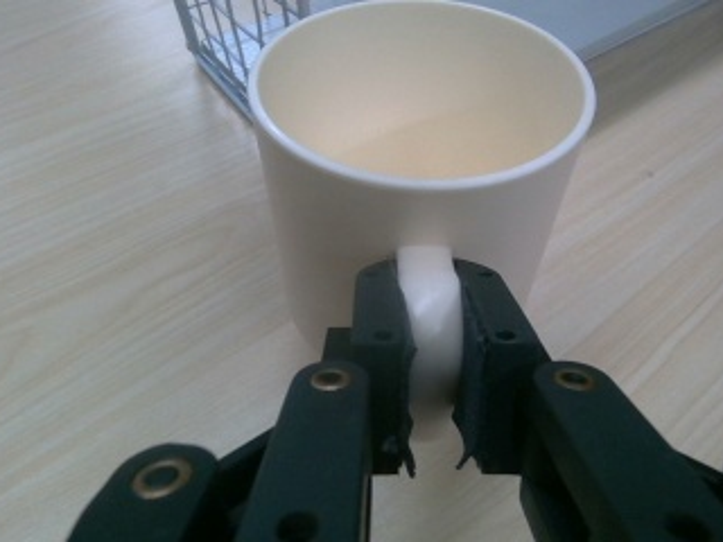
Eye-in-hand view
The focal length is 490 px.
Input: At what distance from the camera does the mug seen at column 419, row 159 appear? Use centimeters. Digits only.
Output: 19.7
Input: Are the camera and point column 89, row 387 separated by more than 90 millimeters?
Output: yes
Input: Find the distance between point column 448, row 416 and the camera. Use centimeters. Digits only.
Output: 9.5
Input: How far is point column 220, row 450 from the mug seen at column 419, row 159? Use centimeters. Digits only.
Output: 13.5
